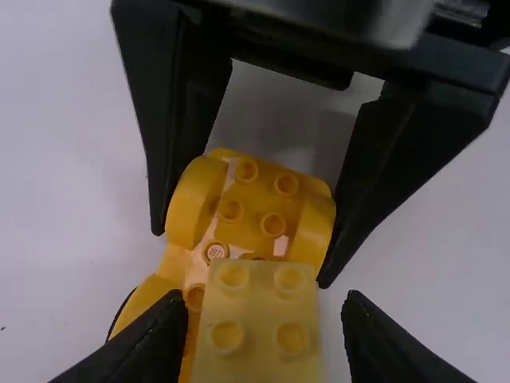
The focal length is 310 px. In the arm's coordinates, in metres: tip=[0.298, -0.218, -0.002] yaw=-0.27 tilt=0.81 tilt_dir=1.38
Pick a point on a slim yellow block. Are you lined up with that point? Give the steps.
Slim yellow block: at (259, 337)
Where the gripper would land if lowered vertically: (263, 307)
Error right in the picture ≈ 0.000 m
Error up in the picture ≈ -0.007 m
Picture right, in the arm's axes = (cos(yaw), sin(yaw)) = (cos(-0.27), sin(-0.27)) = (0.964, -0.267)
Picture up, in the arm's axes = (-sin(yaw), cos(yaw)) = (0.267, 0.964)
Move = error right × picture right + error up × picture up = 0.000 × (0.964, -0.267) + (-0.007) × (0.267, 0.964) = (-0.002, -0.007) m
Target = tip + move = (0.298, -0.218) + (-0.002, -0.007) = (0.296, -0.225) m
Length of the move = √((-0.002)² + (-0.007)²) = 0.007 m
Lined up (within 0.02 m)? 0.007 < 0.02, so yes
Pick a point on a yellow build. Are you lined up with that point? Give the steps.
Yellow build: at (240, 207)
Where the gripper would land if lowered vertically: (263, 307)
Error right in the picture ≈ -0.008 m
Error up in the picture ≈ 0.034 m
Picture right, in the arm's axes = (cos(yaw), sin(yaw)) = (cos(-0.27), sin(-0.27)) = (0.964, -0.267)
Picture up, in the arm's axes = (-sin(yaw), cos(yaw)) = (0.267, 0.964)
Move = error right × picture right + error up × picture up = -0.008 × (0.964, -0.267) + 0.034 × (0.267, 0.964) = (0.001, 0.035) m
Target = tip + move = (0.298, -0.218) + (0.001, 0.035) = (0.299, -0.183) m
Length of the move = √(0.001² + 0.035²) = 0.035 m
Lined up (within 0.02 m)? 0.035 ≥ 0.02, so no
